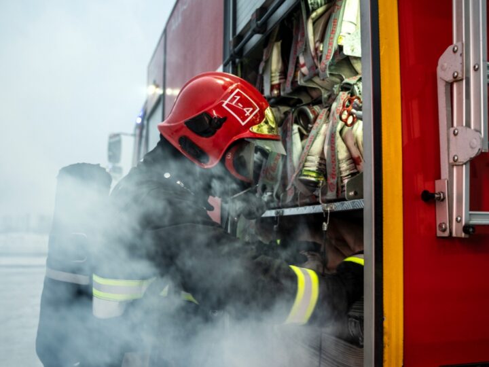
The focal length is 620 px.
The firefighter at <195, 243> — depth in m? Leave out the unit.
=> 1.47
Find the distance between the red firefighter helmet at <219, 118> and the camera. Answer in m. Leave out the unit.
=> 1.78
is the firefighter at <195, 243> thinner than 0.47 meters across
Yes or no?
=> no
